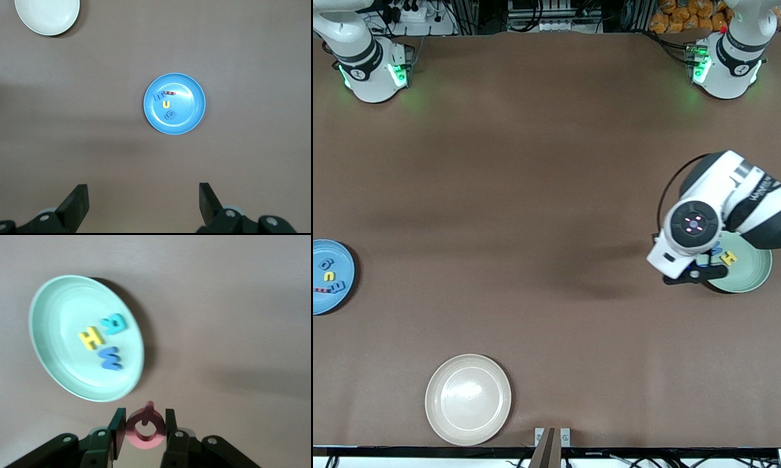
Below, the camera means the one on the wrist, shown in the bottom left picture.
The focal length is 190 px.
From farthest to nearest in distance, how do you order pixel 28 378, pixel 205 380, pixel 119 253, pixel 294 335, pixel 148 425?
pixel 28 378 > pixel 148 425 > pixel 205 380 > pixel 119 253 > pixel 294 335

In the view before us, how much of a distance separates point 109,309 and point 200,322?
13.0 cm

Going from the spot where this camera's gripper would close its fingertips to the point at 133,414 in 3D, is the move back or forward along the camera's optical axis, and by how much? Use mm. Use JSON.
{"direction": "back", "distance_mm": 21}

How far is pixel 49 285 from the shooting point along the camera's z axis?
26.4cm

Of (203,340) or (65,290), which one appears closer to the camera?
(203,340)

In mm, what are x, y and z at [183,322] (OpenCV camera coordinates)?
(35, -41, 252)

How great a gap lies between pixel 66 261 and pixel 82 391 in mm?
208

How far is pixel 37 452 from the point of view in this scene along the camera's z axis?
96mm

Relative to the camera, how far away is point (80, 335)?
11.63 inches

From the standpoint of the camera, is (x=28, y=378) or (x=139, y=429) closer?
(x=139, y=429)

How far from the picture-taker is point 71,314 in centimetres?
29.7

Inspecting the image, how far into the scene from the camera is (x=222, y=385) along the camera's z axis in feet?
0.875

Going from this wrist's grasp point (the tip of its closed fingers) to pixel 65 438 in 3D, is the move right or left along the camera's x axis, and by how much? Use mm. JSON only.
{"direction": "left", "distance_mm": 43}

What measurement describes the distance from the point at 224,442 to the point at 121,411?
3.15 inches

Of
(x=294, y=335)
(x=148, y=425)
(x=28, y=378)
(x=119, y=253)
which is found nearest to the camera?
(x=294, y=335)

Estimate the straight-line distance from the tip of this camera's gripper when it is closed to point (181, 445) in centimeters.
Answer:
6.4

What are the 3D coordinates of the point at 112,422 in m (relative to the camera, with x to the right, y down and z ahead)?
(-0.032, 0.049, 0.134)

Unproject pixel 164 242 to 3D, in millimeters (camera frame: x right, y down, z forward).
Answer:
(10, -133, 224)

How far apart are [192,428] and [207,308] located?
19.7 cm

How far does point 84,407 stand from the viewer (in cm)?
37.3

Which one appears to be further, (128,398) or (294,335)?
(128,398)

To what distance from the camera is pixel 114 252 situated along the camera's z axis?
246mm

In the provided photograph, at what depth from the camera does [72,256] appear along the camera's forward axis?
10.44 inches

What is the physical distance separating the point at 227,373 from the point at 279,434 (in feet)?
0.392

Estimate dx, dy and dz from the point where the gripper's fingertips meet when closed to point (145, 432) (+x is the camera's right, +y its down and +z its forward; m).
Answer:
(-0.009, 0.075, 0.159)

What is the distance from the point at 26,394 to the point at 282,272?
511mm

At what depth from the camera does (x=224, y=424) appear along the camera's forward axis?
0.947 ft
